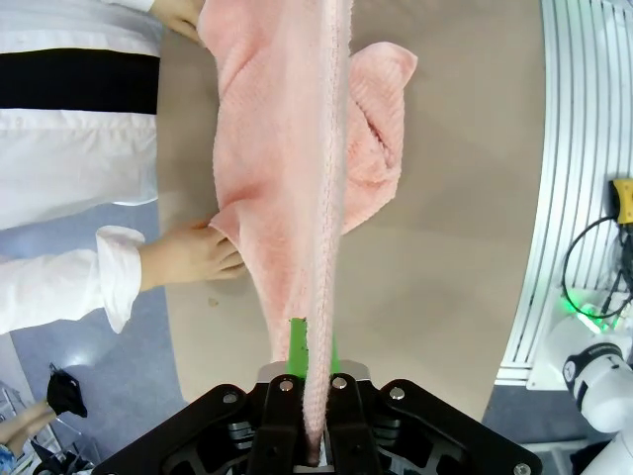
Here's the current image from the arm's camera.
Query: Do you think pixel (548, 53) or pixel (152, 399) is closer to the camera?
Result: Pixel (548, 53)
Query: Is the distance from the camera to pixel (492, 404) greater than the distance to pixel (604, 312)? Yes or no?
Result: Yes
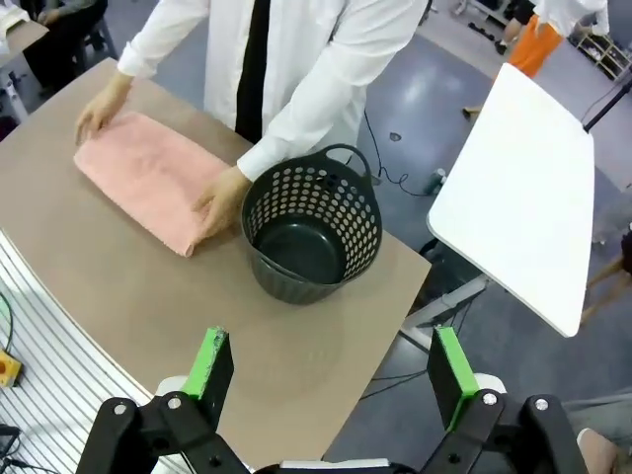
Query: Do you think pixel (310, 93) or pixel (485, 169) is closer to the camera?
Result: Pixel (310, 93)
Query: Is the distance from the camera to pixel (196, 37) greater than the distance to pixel (221, 425)? Yes or no?
Result: Yes
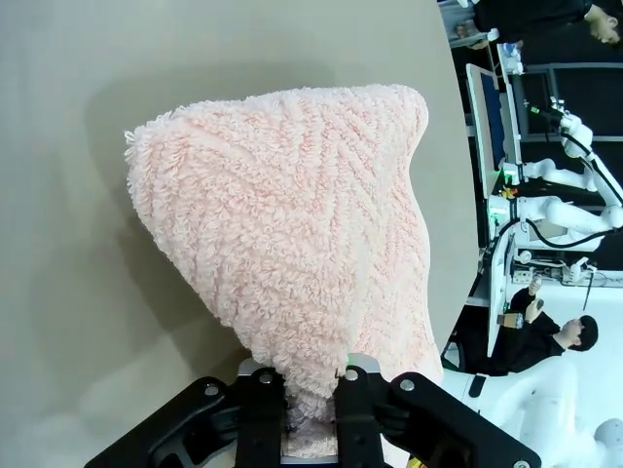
Query: Do you think pixel (253, 75) or pixel (318, 414) is closer to the camera?
Result: Pixel (318, 414)
Query: Is the distance from the camera to pixel (415, 374) greater than the distance to pixel (433, 55)? Yes or no?
Result: No
